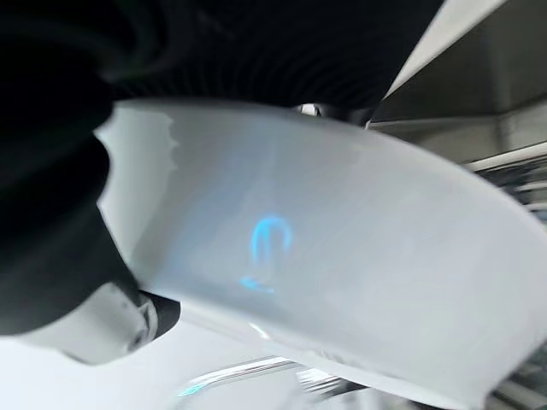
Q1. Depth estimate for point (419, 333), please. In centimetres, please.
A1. 8.0 centimetres.

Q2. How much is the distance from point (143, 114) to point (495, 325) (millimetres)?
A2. 111 millimetres.

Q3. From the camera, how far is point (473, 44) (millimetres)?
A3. 222 millimetres.

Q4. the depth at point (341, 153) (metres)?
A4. 0.063 metres.

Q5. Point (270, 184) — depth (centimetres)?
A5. 6.8 centimetres.

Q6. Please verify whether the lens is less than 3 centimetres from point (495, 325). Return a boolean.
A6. False

